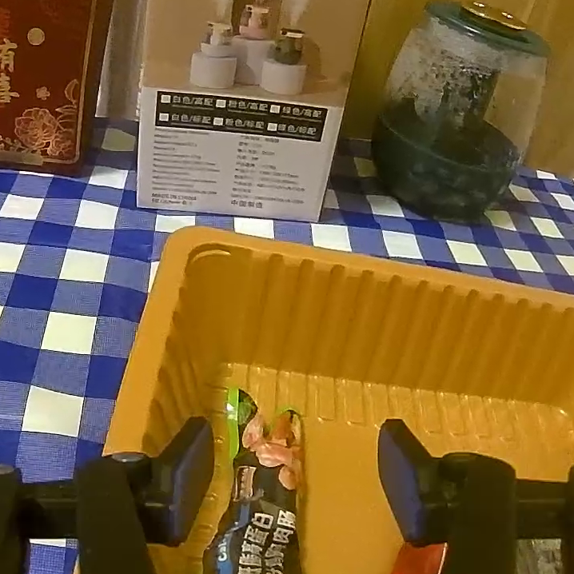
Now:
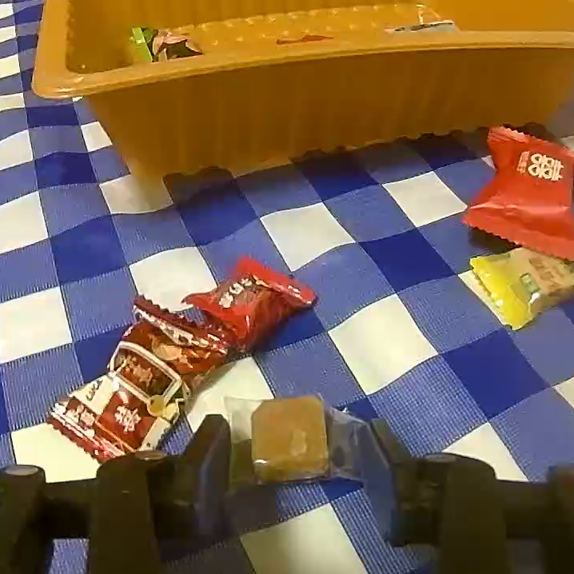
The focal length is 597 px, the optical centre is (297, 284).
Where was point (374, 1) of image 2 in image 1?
[514, 396]
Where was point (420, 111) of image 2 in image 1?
out of view
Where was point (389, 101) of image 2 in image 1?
out of view
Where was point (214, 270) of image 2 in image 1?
out of view
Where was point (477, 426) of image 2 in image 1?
out of view
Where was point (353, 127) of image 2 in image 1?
out of view
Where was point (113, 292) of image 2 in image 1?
out of view
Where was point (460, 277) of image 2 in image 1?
out of view
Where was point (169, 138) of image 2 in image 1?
out of view
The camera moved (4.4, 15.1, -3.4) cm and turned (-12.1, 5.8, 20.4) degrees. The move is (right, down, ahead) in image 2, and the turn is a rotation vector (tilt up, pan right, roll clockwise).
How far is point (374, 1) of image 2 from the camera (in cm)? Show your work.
Same point in image 1: (514, 396)
Lens distortion: too large to triangulate
Estimated depth ~ 38.3 cm
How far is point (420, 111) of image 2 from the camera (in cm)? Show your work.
Same point in image 1: out of view, so can't triangulate
Estimated depth ~ 25.7 cm
